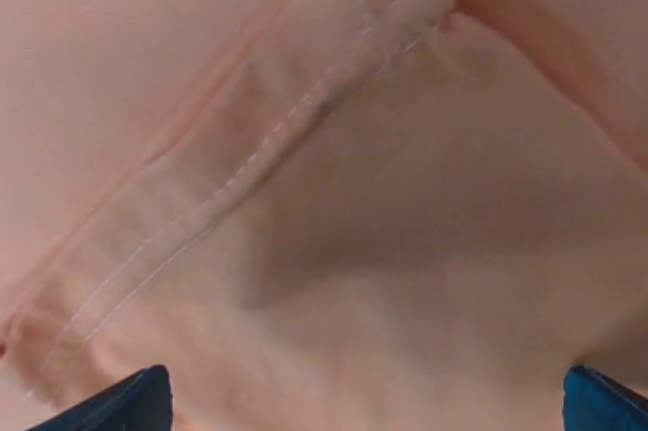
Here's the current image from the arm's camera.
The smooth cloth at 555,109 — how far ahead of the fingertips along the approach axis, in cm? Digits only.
1.9

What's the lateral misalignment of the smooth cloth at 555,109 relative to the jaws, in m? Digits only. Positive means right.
0.032

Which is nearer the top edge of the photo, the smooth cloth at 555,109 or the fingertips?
the smooth cloth at 555,109

